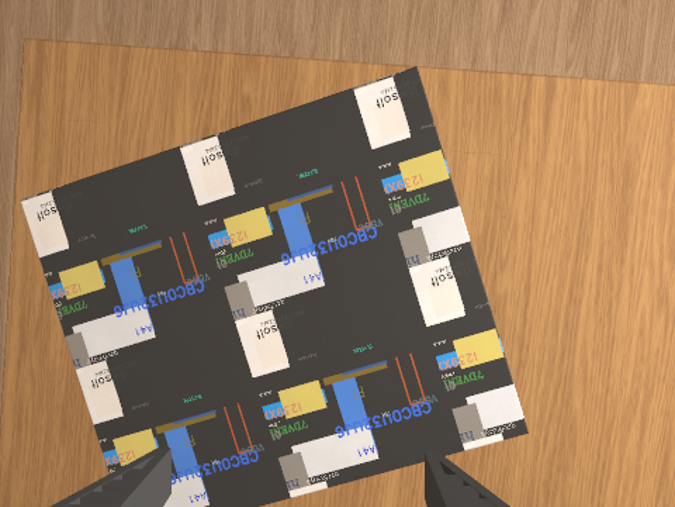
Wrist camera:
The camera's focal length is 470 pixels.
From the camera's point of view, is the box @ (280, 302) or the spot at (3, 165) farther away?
the spot at (3, 165)

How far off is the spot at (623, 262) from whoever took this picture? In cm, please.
approximately 31.6 centimetres

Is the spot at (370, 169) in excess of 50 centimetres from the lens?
no

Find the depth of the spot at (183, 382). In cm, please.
approximately 24.8 centimetres

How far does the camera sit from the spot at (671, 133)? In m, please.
approximately 0.312 metres

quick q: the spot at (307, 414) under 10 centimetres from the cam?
no

